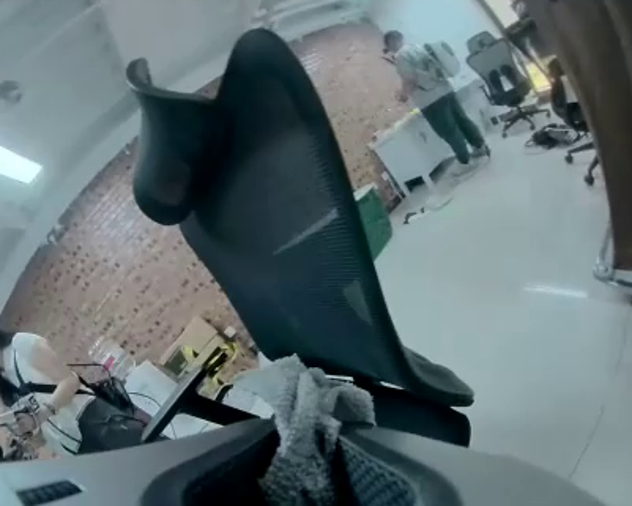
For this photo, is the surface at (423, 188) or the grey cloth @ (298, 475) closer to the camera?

The grey cloth @ (298, 475)

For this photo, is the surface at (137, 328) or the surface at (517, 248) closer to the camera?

The surface at (517, 248)

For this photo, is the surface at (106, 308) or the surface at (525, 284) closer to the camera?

The surface at (525, 284)

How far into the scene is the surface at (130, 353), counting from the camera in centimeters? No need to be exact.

180 cm

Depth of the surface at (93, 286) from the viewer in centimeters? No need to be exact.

174 cm

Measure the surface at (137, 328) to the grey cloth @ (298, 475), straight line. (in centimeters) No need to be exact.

254 cm

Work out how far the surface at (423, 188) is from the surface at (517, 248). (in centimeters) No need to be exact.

169 cm

